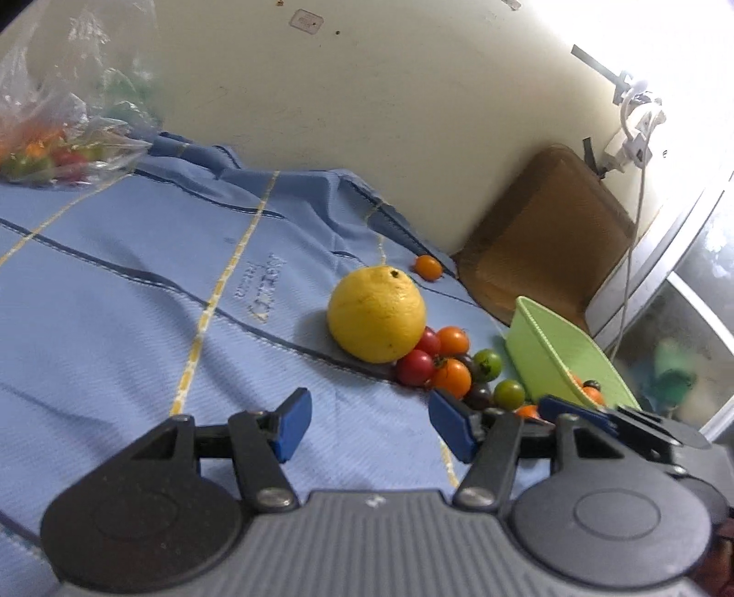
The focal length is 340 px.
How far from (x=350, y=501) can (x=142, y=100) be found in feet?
1.238

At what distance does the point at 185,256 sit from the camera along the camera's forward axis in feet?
0.692

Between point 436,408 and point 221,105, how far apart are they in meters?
0.389

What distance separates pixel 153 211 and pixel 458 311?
0.329 metres

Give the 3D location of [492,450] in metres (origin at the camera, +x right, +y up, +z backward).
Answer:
(0.029, -0.033, -0.077)

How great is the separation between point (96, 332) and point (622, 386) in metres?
0.501

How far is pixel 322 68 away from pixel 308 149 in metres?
0.104

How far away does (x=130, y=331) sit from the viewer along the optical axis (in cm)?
14.5

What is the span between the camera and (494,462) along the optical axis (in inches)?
2.83

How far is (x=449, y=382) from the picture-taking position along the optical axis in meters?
0.224

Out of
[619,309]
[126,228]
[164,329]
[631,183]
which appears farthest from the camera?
[619,309]

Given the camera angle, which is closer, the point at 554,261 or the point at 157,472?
the point at 157,472

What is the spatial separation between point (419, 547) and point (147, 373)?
145 mm

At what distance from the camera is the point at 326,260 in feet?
1.001

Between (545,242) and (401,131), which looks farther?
(545,242)

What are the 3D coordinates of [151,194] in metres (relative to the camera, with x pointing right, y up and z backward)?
(-0.203, 0.111, -0.248)

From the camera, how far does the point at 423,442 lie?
0.196 m

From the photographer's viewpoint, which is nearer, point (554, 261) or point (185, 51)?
point (185, 51)

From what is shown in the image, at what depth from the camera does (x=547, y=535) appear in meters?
0.046

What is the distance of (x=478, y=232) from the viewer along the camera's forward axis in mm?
491

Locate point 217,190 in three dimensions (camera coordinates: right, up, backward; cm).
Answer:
(-16.2, 12.9, -30.8)

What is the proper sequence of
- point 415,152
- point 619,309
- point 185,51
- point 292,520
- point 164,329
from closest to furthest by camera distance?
point 292,520
point 164,329
point 185,51
point 415,152
point 619,309

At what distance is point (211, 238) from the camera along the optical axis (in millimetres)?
245
